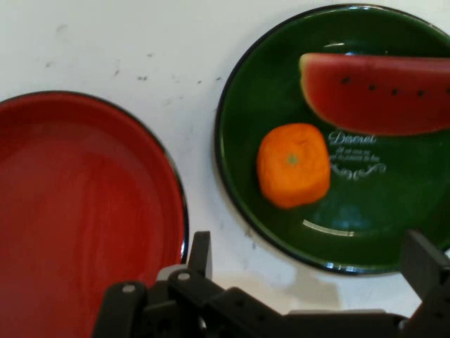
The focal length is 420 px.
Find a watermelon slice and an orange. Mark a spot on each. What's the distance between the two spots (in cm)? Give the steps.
Watermelon slice: pixel (366, 94), depth ≈ 32.2 cm
Orange: pixel (292, 162), depth ≈ 31.9 cm
Offset in the image plane ≈ 7.6 cm
Depth offset = 32.2 - 31.9 = 0.3 cm
Distance = sqrt(offset in the image plane^2 + depth offset^2) = sqrt(7.6^2 + 0.3^2) = 7.6 cm
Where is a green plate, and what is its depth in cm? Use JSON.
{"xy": [389, 189], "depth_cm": 35.6}
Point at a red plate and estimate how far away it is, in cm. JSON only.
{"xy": [94, 216], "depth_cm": 37.0}
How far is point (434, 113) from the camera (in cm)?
32.9
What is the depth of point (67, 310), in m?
0.350
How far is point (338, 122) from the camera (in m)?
0.351
